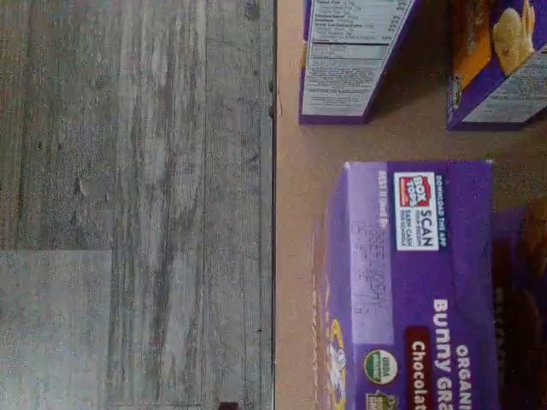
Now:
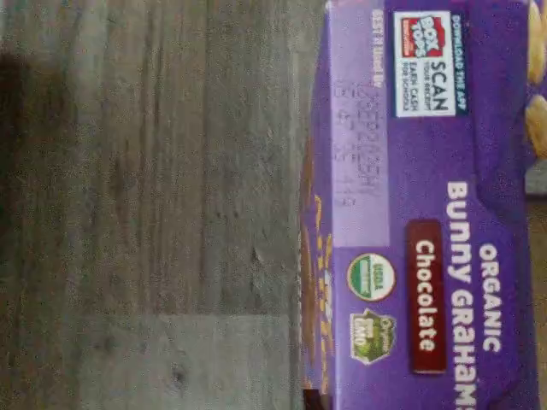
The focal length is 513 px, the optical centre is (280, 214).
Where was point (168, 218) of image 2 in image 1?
out of view
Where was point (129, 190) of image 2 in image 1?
out of view
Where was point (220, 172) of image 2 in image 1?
[42, 98]
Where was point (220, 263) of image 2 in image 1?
[40, 196]
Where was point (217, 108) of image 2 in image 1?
[41, 30]
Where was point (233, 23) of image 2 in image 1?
out of view
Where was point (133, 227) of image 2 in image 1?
out of view
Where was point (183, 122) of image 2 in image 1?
[4, 44]
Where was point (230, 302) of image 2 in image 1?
[50, 237]
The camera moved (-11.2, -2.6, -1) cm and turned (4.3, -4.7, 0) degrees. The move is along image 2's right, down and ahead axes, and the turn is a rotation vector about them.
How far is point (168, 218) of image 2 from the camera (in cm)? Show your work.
Same point in image 1: out of view, so can't triangulate
Estimated depth ≈ 47.7 cm
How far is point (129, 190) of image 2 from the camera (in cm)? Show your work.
Same point in image 1: out of view, so can't triangulate
Estimated depth ≈ 48.6 cm
